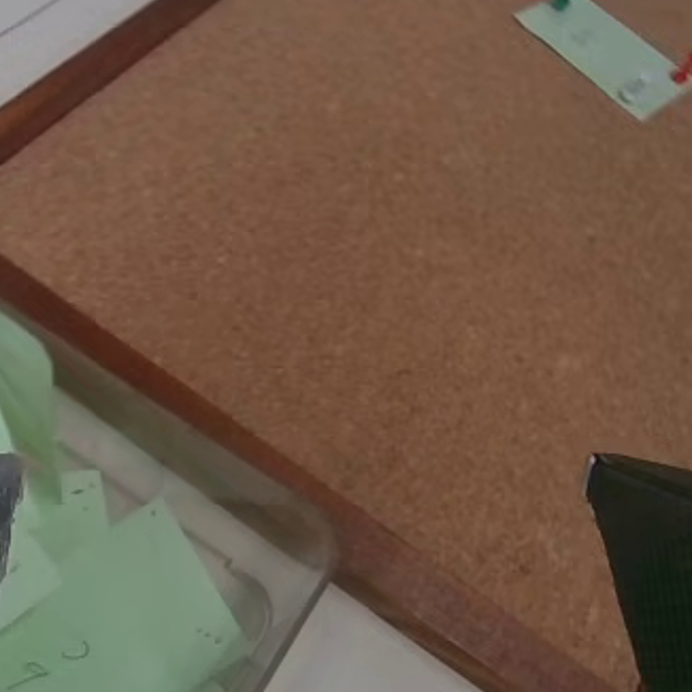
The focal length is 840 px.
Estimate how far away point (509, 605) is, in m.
0.24
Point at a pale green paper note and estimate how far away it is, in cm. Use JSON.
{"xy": [595, 41], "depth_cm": 37.4}
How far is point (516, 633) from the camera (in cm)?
23.6
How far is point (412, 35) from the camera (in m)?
0.35
